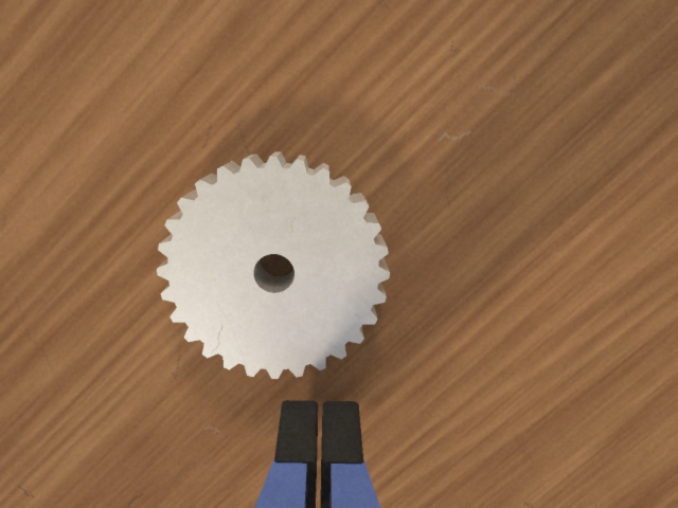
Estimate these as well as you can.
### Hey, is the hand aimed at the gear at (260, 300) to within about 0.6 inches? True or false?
false

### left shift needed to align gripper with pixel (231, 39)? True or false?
true

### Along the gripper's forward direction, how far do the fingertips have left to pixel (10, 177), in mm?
15 millimetres

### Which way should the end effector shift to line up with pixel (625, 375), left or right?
right

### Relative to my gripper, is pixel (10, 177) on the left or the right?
left

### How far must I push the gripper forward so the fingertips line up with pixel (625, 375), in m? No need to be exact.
0.01 metres

